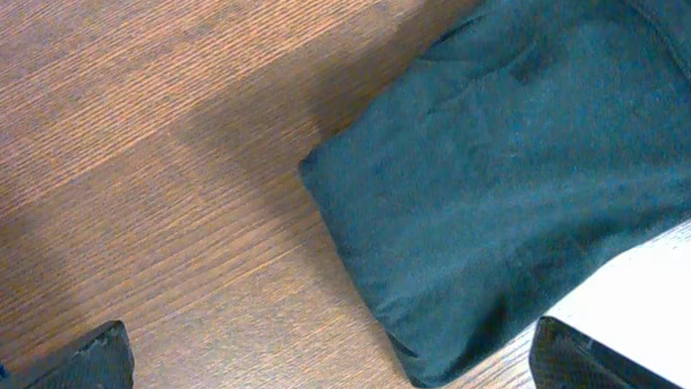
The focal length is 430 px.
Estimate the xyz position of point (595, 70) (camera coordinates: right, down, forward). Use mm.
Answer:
(151, -75, 260)

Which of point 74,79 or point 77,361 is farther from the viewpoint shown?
point 74,79

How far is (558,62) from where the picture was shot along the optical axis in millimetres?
258

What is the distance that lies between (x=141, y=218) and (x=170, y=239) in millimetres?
22

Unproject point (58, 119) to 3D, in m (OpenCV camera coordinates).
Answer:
(-0.172, -0.045, 0.250)

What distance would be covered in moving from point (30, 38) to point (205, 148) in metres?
0.120

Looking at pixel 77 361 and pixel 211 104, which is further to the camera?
pixel 211 104

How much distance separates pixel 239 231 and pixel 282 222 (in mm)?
27

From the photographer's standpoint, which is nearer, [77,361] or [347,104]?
[77,361]

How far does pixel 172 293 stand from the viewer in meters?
0.264

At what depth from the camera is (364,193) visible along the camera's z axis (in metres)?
0.252

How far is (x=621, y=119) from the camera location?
26.3 cm

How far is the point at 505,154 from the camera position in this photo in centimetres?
25.8

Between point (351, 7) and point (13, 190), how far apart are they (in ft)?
0.764

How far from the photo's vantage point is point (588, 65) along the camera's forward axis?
260 millimetres

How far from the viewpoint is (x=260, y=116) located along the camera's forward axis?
0.852ft

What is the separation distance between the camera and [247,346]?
27.1 cm

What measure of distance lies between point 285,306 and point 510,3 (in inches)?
9.13

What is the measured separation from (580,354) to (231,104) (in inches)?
8.95

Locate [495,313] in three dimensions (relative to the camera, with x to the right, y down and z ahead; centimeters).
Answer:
(9.3, 7.4, 27.0)

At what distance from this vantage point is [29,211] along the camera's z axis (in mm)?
253
